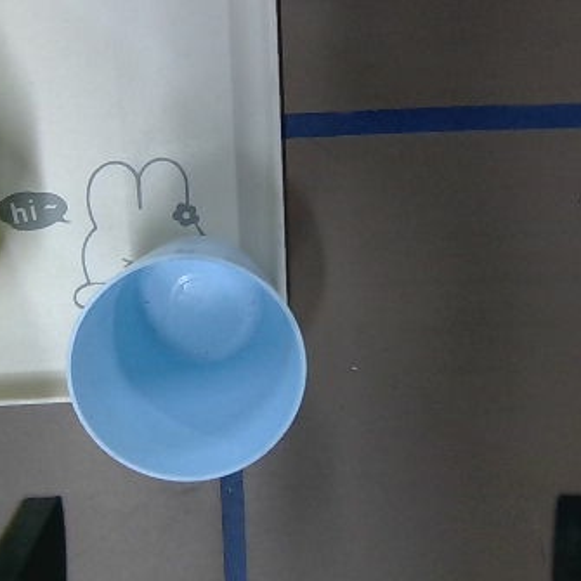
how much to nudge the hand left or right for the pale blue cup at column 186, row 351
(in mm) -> Just about 43 millimetres left.
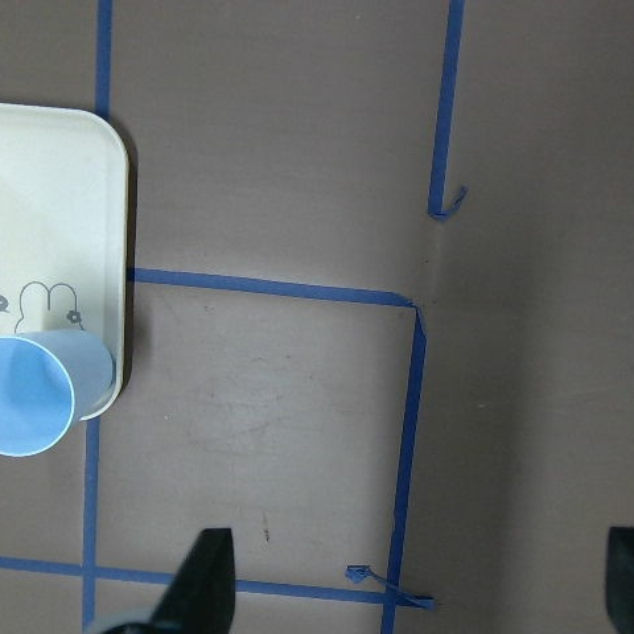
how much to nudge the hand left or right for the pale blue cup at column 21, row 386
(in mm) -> Just about 266 millimetres left.
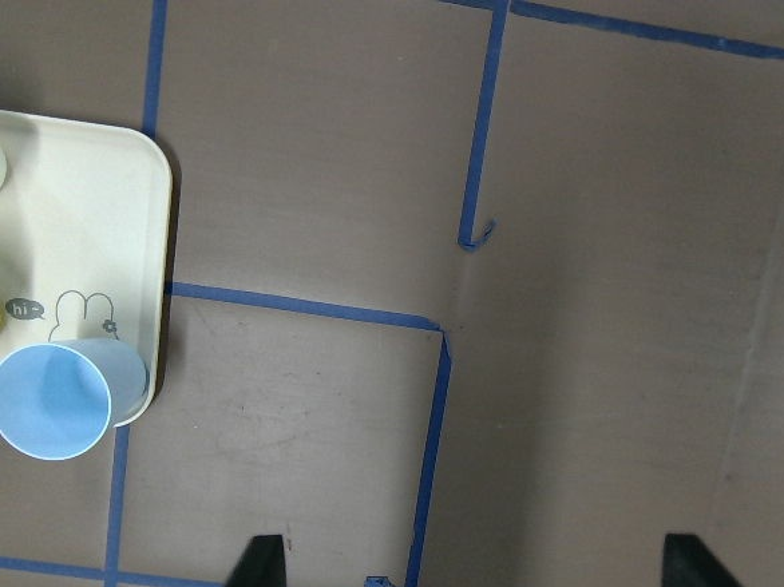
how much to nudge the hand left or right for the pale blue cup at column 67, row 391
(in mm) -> Just about 286 millimetres left.
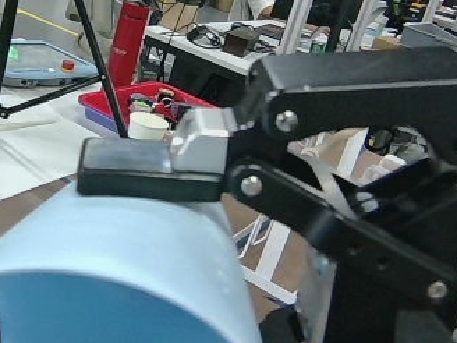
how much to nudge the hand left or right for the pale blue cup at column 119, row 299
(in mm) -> Just about 23 millimetres left.
